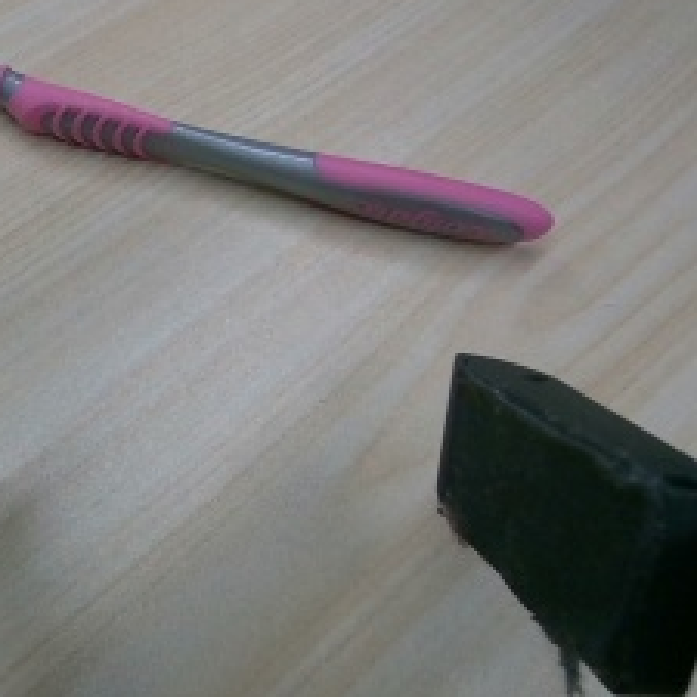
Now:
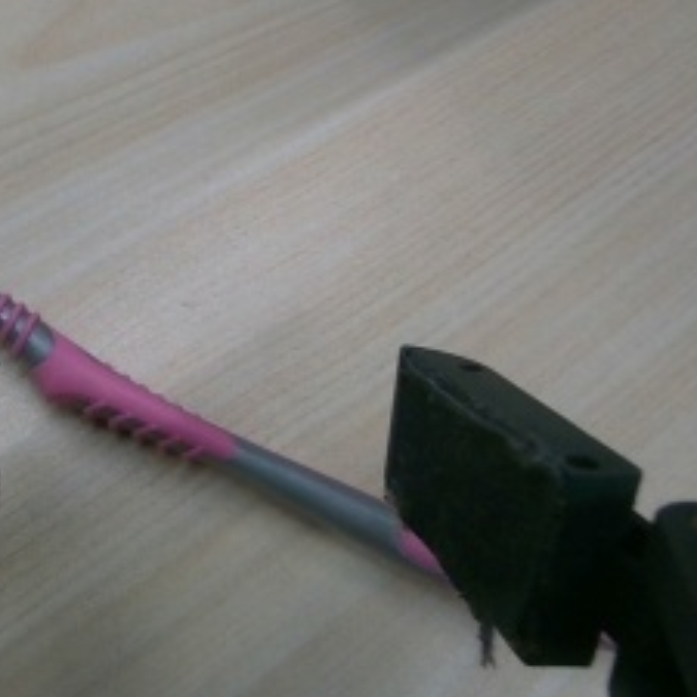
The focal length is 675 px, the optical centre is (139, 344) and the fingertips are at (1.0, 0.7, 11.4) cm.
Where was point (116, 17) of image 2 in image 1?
out of view
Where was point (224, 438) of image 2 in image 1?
[163, 121]
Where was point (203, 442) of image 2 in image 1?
[147, 126]
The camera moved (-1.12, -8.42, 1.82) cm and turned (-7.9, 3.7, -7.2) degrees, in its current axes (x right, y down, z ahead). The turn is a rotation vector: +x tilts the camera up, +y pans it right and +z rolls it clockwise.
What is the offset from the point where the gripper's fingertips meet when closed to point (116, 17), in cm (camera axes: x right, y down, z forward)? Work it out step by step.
Same point in image 1: out of view, so can't triangulate
Depth ≈ 16.3 cm
Right of the camera = (x - centre x) · depth / focal length = (116 - 139) · 16.3 / 675 = -0.6 cm
Down from the camera = (y - centre y) · depth / focal length = (17 - 344) · 16.3 / 675 = -7.9 cm
Offset = (right, down, depth) - fingertips = (-0.6, -7.9, 16.3) - (1.0, 0.7, 11.4) = (-1.6, -8.6, 4.9) cm
Would closing now pinch that exact spot? no
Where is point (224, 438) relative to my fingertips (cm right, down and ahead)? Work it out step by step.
Same point in image 1: (163, 121)
Lens distortion: small
Without the rotation = (163, 121) rotated by (7.9, -3.7, 7.2) degrees = (155, 15)
Shift in y = 15 - 438 = -423 px
Pixels from centre = 15 - 344 = -329 px
Depth = (focal length · move down - pixels from centre · move ahead) / shift = (675 · (-8.42) - (-329) · 1.82) / (-423) = (-5683.5 - (-598.78)) / (-423) = -5084.72 / (-423) = 12.0 cm
Right of the camera = (x - centre x) · depth / focal length = (224 - 139) · 12.0 / 675 = 1.5 cm
Down from the camera = (y - centre y) · depth / focal length = (438 - 344) · 12.0 / 675 = 1.7 cm
Offset = (right, down, depth) - fingertips = (1.5, 1.7, 12.0) - (1.0, 0.7, 11.4) = (0.5, 1.0, 0.6) cm
Would closing now pinch that exact spot? maybe
